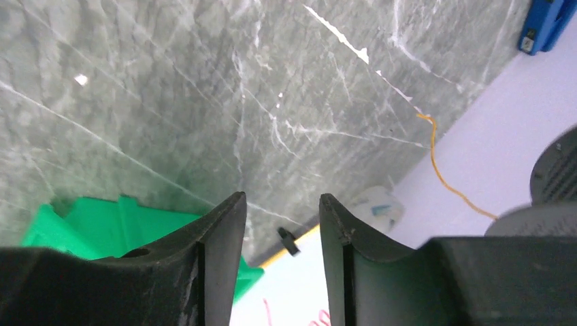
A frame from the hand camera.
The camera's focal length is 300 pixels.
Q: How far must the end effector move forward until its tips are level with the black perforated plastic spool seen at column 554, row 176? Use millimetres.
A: 21
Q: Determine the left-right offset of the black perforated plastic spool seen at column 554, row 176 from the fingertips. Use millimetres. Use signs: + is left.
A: -157
